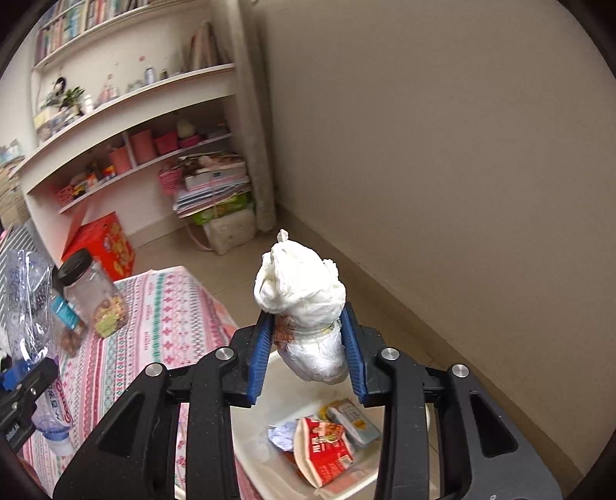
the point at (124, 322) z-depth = 35.9 cm
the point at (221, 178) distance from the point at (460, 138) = 81.2 cm
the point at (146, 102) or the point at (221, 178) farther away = the point at (221, 178)
